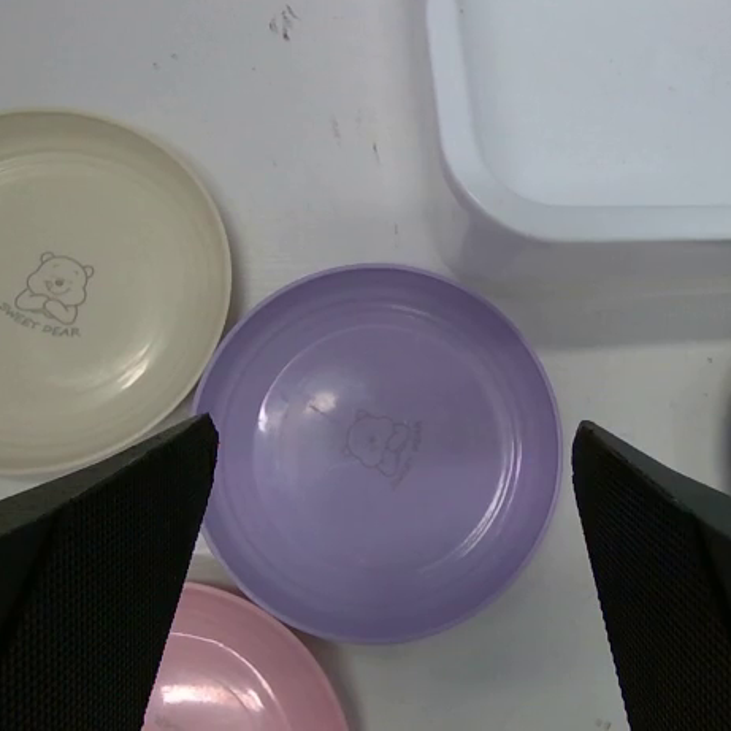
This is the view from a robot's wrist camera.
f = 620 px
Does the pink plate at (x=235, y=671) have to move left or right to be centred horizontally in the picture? right
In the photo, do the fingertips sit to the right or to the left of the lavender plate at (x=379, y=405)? right
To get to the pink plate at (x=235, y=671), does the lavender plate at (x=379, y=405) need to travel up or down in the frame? down
